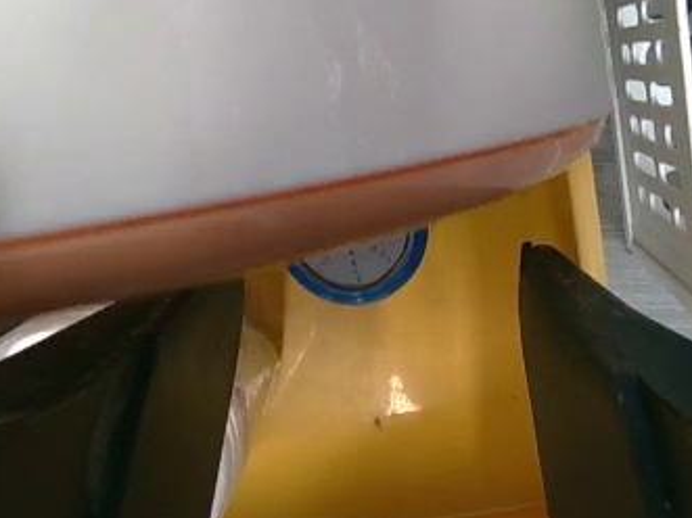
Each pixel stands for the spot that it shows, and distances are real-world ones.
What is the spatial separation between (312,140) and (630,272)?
260mm

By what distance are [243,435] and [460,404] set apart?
60mm

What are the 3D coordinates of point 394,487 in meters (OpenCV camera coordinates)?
(0.013, 0.060, 0.223)

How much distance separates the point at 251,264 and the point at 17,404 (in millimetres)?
25

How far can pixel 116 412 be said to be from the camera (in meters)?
0.087

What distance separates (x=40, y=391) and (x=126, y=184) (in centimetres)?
3.0

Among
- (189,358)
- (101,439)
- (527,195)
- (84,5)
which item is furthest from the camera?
(527,195)

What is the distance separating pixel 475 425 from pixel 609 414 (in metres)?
0.129

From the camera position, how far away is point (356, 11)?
6.9cm

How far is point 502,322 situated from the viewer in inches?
8.26

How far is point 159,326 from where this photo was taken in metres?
0.103

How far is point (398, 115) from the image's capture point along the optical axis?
0.073 meters

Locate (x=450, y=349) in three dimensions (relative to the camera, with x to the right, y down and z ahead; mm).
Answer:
(27, 23, 213)

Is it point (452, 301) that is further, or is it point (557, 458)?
point (452, 301)

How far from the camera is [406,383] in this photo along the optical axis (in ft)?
0.711

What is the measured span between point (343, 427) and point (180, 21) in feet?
0.562

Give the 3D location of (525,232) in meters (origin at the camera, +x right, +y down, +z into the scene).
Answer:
(0.045, -0.007, 0.203)

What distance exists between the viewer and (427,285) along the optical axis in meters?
0.210

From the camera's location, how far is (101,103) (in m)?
0.061

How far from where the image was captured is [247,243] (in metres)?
0.072

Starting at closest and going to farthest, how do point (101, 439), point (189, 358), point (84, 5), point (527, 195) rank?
1. point (84, 5)
2. point (101, 439)
3. point (189, 358)
4. point (527, 195)

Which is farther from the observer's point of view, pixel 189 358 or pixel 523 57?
pixel 189 358

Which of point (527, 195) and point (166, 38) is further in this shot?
point (527, 195)
